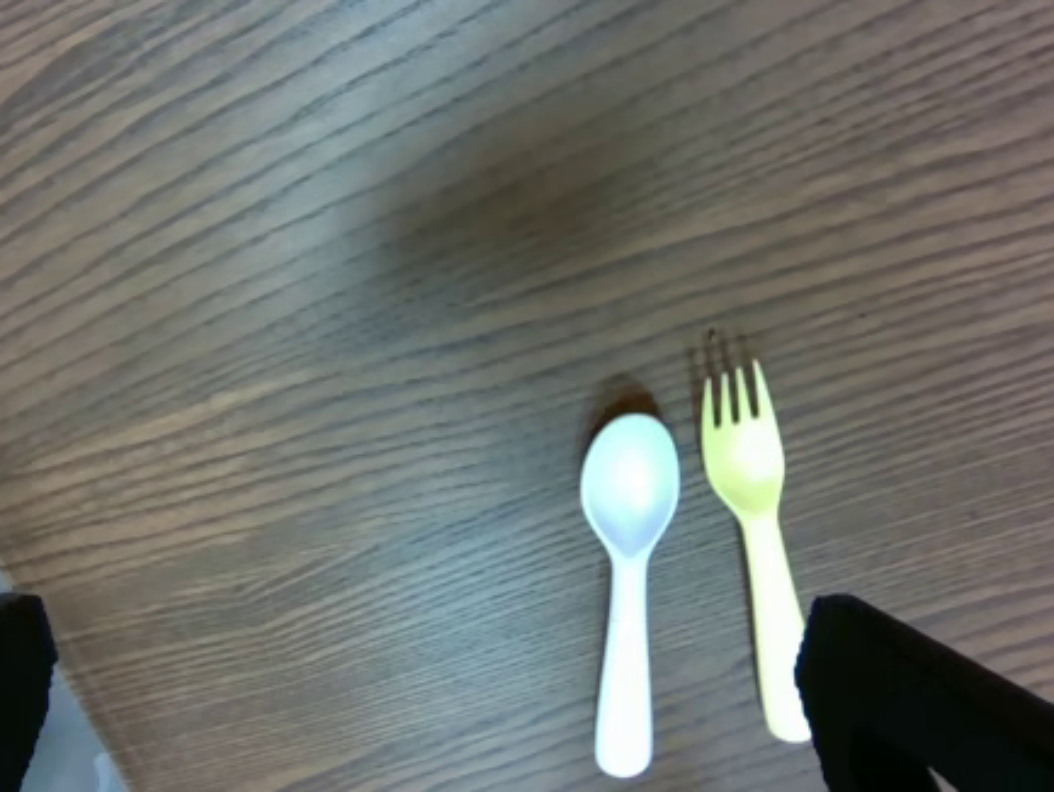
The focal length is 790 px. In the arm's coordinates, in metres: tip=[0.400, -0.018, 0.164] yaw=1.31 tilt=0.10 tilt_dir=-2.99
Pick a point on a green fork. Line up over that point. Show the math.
Green fork: at (741, 440)
Spot straight below the gripper: (437, 284)
Error right in the picture ≈ 0.101 m
Error up in the picture ≈ -0.049 m
Picture right, in the arm's axes = (cos(yaw), sin(yaw)) = (cos(1.31), sin(1.31)) = (0.258, 0.966)
Picture up, in the arm's axes = (-sin(yaw), cos(yaw)) = (-0.966, 0.258)
Move = error right * picture right + error up * picture up = 0.101 * (0.258, 0.966) + (-0.049) * (-0.966, 0.258) = (0.073, 0.085) m
New position = tip + move = (0.400, -0.018) + (0.073, 0.085) = (0.473, 0.067) m
Length of the move = sqrt(0.073^2 + 0.085^2) = 0.112 m
Lined up before moving (within 0.02 m)? 0.112 >= 0.02, so no
